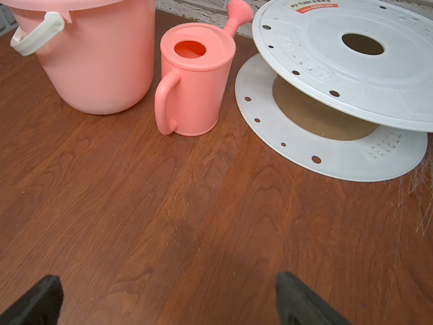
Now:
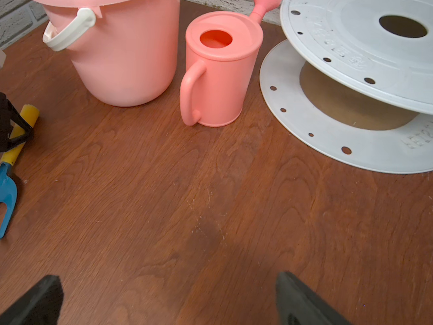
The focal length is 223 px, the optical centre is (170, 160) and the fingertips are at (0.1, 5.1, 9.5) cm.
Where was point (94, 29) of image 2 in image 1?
[63, 34]
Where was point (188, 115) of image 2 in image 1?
[163, 124]
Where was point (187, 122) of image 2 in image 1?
[163, 132]
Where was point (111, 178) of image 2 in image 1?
[84, 189]
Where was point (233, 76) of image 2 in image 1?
[208, 86]
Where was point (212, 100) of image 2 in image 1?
[188, 109]
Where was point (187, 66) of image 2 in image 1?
[162, 75]
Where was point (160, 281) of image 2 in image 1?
[132, 298]
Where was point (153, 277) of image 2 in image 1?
[126, 294]
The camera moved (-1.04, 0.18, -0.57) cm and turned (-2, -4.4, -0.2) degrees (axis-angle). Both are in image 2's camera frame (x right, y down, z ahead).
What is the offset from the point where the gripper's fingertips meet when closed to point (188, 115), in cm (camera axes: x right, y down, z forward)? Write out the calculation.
Match in image 1: (163, 124)
Lens distortion: small
Without the rotation = (163, 124) rotated by (2, 4.4, 0.2) degrees = (180, 116)
Shift in x = 180 − 188 = -8 px, too small to triangulate
Depth by eye ≈ 31.1 cm
Right of the camera ≈ 2.5 cm
Down from the camera ≈ -5.9 cm
From the fingertips = (right, down, depth) − fingertips = (2.5, -5.9, 31.1) − (0.1, 5.1, 9.5) = (2.4, -11.0, 21.6) cm
Between the fingers? no
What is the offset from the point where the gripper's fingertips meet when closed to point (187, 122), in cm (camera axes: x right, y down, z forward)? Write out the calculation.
Match in image 1: (163, 132)
Lens distortion: small
Without the rotation = (163, 132) rotated by (2, 4.4, 0.2) degrees = (180, 124)
Shift in x = 180 − 187 = -7 px, too small to triangulate
Depth by eye ≈ 32.5 cm
Right of the camera ≈ 2.5 cm
Down from the camera ≈ -5.1 cm
From the fingertips = (right, down, depth) − fingertips = (2.5, -5.1, 32.5) − (0.1, 5.1, 9.5) = (2.4, -10.2, 23.0) cm
Between the fingers? no
